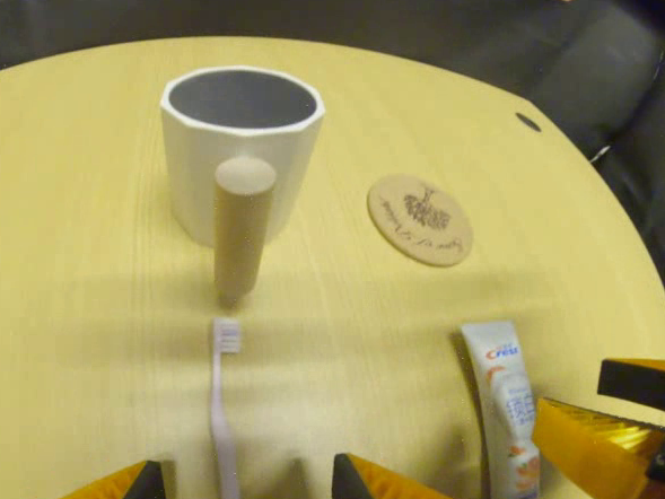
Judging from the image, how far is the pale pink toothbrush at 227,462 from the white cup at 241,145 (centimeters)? About 16.0 cm
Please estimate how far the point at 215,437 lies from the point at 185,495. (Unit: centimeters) About 3.6 cm
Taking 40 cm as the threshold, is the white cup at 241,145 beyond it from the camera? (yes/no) No
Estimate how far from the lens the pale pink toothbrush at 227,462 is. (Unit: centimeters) About 13.1 cm
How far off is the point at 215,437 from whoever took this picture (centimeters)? About 13.8 cm
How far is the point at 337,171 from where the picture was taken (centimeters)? About 27.6 cm
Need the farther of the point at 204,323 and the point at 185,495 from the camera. The point at 204,323
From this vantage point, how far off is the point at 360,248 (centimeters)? About 23.7 cm
